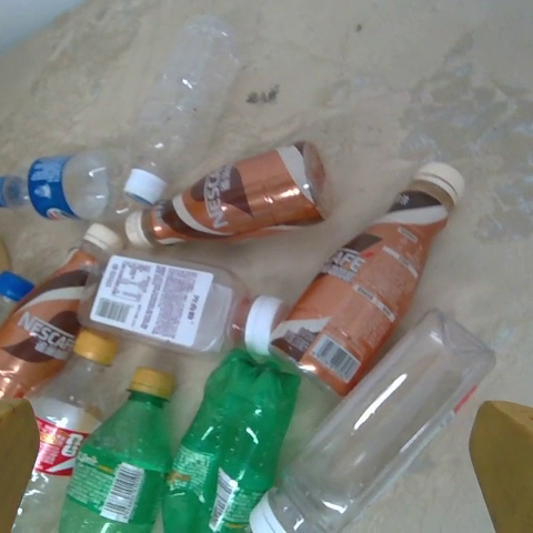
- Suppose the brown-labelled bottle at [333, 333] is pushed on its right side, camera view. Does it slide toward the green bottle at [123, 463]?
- Yes
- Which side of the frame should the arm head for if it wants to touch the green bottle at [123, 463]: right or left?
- Left
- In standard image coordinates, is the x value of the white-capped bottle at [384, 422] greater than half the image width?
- Yes
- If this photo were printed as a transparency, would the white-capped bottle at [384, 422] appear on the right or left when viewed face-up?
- Right
